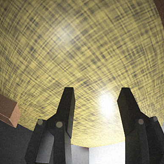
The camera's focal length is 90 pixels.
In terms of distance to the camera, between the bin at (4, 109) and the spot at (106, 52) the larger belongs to the bin at (4, 109).
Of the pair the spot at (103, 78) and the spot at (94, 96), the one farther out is the spot at (94, 96).
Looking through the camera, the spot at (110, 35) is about 9 centimetres away.
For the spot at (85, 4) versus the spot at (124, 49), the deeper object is the spot at (124, 49).
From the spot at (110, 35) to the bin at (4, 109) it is 29 centimetres.
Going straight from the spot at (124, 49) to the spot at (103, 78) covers 6 centimetres.
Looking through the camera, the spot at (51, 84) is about 15 centimetres away.
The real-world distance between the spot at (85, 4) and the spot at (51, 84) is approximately 13 centimetres.
